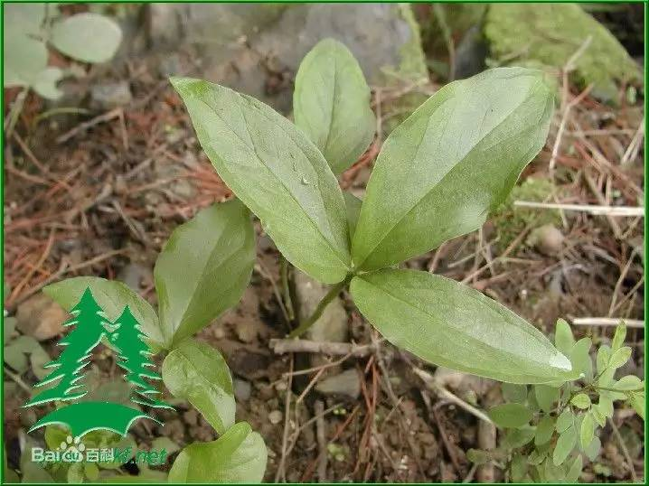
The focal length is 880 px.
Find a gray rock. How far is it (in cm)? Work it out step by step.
Location: (342, 384)
Endpoints: (315, 387), (360, 381)
Span in the image = √((360 - 315)² + (387 - 381)²) = 45 px
Physical span ≈ 1.8 cm
Depth = focal length · physical span / span in the image = 880 · 1.8 / 45 = 35.2 cm
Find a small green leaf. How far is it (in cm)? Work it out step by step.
Location: (456, 327)
Endpoints: (352, 284), (572, 374)
Span in the image = √((572 - 352)² + (374 - 284)²) = 238 px
Physical span ≈ 7.4 cm
Depth = focal length · physical span / span in the image = 880 · 7.4 / 238 = 27.4 cm
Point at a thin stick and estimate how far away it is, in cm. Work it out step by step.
Location: (321, 347)
Endpoints: (268, 344), (375, 350)
Span in the image = √((375 - 268)² + (350 - 344)²) = 107 px
Physical span ≈ 4.4 cm
Depth = focal length · physical span / span in the image = 880 · 4.4 / 107 = 36.2 cm
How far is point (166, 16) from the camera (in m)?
0.470
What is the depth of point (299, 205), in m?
0.286
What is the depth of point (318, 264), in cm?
28.3
